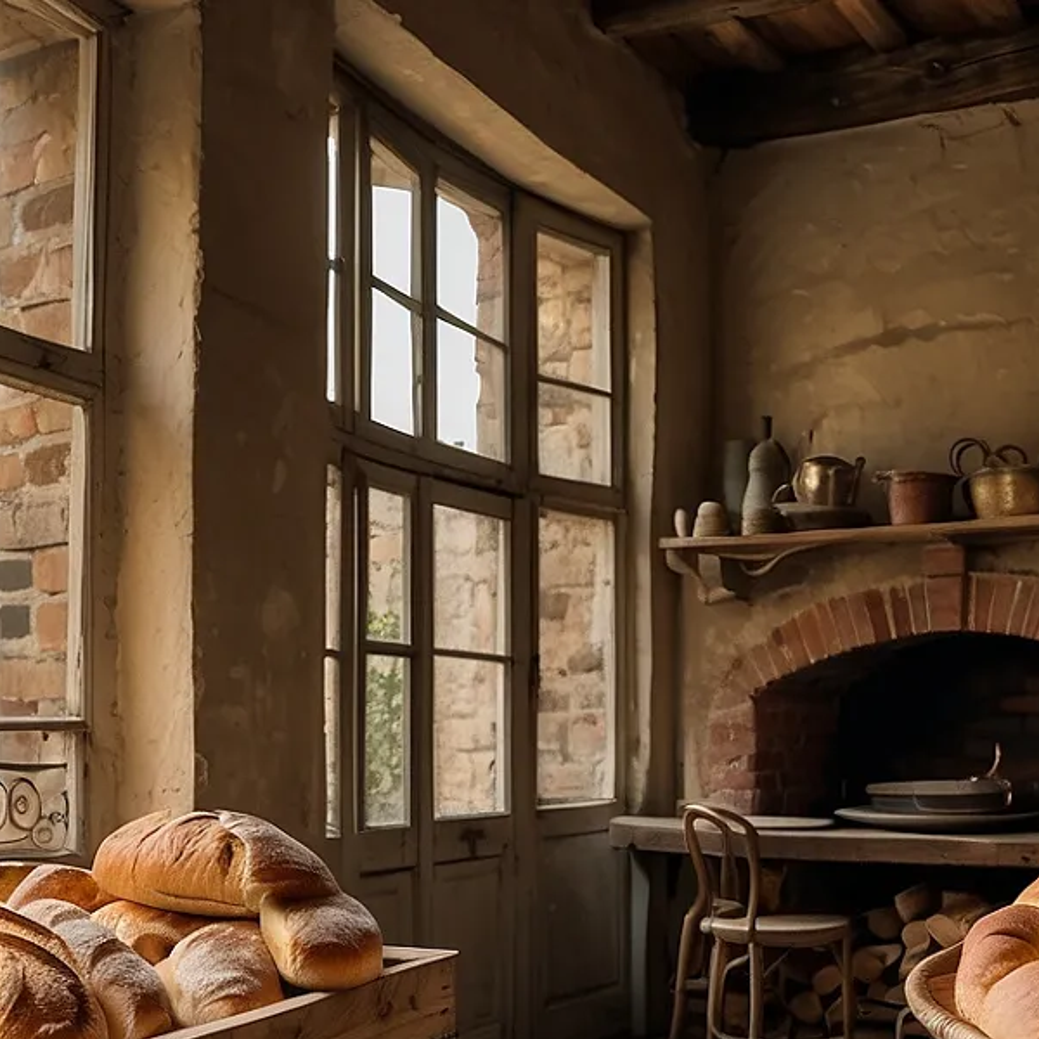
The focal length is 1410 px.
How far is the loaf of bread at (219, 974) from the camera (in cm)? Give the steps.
Edge pixels: (166, 992), (270, 953)
Actual size ≈ 16.2 cm
Apparent size = √((270 − 166)² + (992 − 953)²) = 111 px
Depth = focal length × actual size / apparent size = 1410 × 16.2 / 111 = 205.8 cm
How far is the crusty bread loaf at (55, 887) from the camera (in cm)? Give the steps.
Edge pixels: (11, 893), (115, 897)
Actual size ≈ 16.9 cm
Apparent size = √((115 − 11)² + (897 − 893)²) = 104 px
Depth = focal length × actual size / apparent size = 1410 × 16.9 / 104 = 229.1 cm
